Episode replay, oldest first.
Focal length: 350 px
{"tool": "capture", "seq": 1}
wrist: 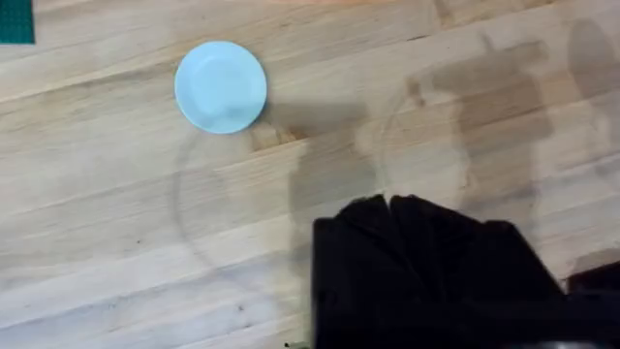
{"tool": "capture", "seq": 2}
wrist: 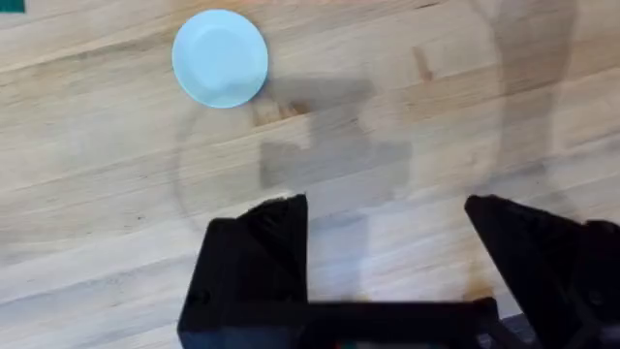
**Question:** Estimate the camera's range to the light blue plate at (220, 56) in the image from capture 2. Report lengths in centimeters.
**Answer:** 43.1 cm.

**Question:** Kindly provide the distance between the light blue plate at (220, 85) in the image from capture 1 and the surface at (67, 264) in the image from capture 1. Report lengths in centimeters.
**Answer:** 30.6 cm.

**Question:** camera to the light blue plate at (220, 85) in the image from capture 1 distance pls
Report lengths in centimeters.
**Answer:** 44.9 cm.

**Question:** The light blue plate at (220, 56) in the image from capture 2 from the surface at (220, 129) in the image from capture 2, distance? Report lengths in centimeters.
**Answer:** 8.8 cm.

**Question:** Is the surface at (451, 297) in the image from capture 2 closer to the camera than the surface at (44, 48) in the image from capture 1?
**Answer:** No.

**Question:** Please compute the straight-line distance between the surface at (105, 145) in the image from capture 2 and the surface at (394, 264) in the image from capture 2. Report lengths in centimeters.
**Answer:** 41.1 cm.

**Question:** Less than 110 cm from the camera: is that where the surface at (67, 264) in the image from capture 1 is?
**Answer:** Yes.

